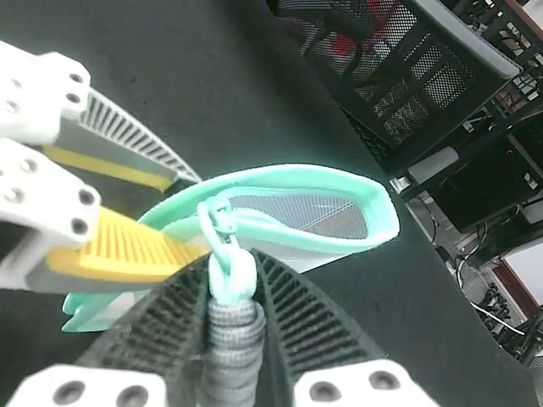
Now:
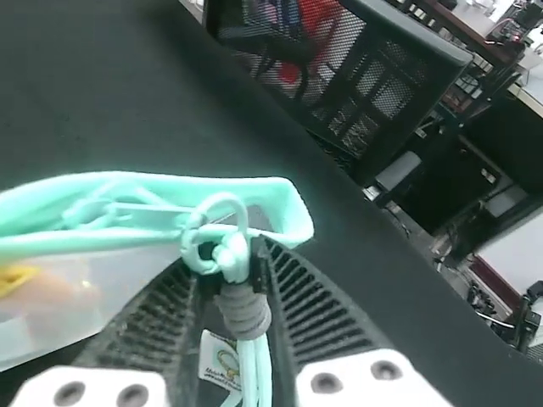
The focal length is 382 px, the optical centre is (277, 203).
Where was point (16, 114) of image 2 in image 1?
[99, 75]
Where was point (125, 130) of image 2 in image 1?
[188, 97]
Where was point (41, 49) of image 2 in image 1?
[120, 12]
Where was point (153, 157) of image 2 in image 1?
[210, 124]
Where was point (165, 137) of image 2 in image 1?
[222, 107]
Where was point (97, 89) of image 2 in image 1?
[168, 56]
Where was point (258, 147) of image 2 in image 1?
[303, 123]
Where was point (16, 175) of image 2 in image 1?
hidden
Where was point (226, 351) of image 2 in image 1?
hidden
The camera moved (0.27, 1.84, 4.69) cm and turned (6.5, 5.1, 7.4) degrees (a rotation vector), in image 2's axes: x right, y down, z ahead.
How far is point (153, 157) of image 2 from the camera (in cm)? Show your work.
Match in image 1: (210, 124)
Lens distortion: small
Without the rotation = (210, 124) rotated by (-6.5, -5.1, -7.4) degrees = (169, 179)
Shift in y = 179 − 157 = 22 px
Pixels from centre = 179 − 203 = -24 px
Depth = (focal length × move down − pixels from centre × move ahead) ÷ shift = (382 × 1.84 − (-24) × 4.69) ÷ 22 = (702.88 − (-112.56)) ÷ 22 = 815.44 ÷ 22 = 37.1 cm
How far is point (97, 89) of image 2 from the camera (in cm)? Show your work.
Match in image 1: (168, 56)
Lens distortion: small
Without the rotation = (168, 56) rotated by (-6.5, -5.1, -7.4) degrees = (119, 117)
Shift in y = 117 − 89 = 28 px
Pixels from centre = 117 − 203 = -86 px
Depth = (focal length × move down − pixels from centre × move ahead) ÷ shift = (382 × 1.84 − (-86) × 4.69) ÷ 28 = (702.88 − (-403.34)) ÷ 28 = 1106.22 ÷ 28 = 39.5 cm
